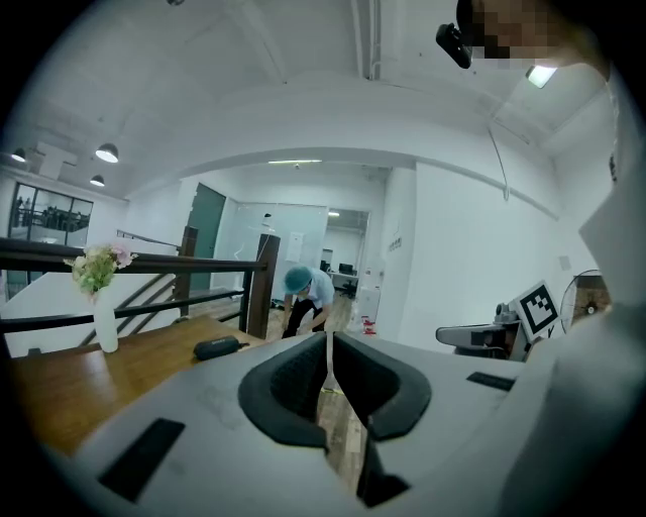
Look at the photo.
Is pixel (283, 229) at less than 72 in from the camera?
no

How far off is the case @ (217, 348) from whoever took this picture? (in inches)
approx. 15.1 in

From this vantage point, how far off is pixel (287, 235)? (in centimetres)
approx. 333.2 cm

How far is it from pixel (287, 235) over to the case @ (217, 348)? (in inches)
approx. 121.7 in

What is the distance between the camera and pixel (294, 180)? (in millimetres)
approx. 3320 mm

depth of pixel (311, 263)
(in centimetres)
approx. 320.1 cm

